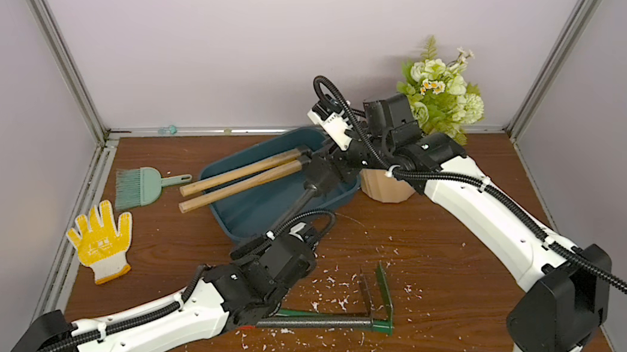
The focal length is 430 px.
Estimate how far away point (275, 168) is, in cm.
108.6
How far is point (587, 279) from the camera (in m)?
0.50
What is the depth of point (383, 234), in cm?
102.1
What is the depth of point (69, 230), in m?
1.08
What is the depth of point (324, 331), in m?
0.88
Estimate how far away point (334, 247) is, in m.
1.00
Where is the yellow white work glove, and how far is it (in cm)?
(103, 247), 100.1 cm
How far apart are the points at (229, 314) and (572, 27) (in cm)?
97.9
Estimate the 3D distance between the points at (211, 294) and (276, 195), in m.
0.57
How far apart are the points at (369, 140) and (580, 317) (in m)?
0.36
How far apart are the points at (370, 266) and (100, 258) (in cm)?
61.3
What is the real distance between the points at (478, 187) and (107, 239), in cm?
81.6
